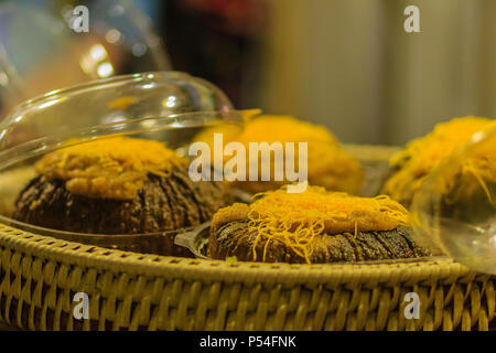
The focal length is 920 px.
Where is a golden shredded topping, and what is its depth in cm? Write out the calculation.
Location: (312, 217)
Edge pixels: (213, 222), (407, 213)
Size in pixels = sqrt((407 - 213)^2 + (222 - 213)^2) = 194 px
Real size: about 10.6 cm
Distance = focal length * real size / size in pixels = 920 * 10.6 / 194 = 50.3 cm
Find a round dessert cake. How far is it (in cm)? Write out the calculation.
Location: (313, 228)
Edge pixels: (212, 228), (408, 228)
Size in pixels = 408 - 212 = 196 px
Real size: about 10.7 cm
Distance = focal length * real size / size in pixels = 920 * 10.7 / 196 = 50.2 cm
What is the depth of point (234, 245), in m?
0.500
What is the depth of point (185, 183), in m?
0.609
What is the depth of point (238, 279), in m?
0.442
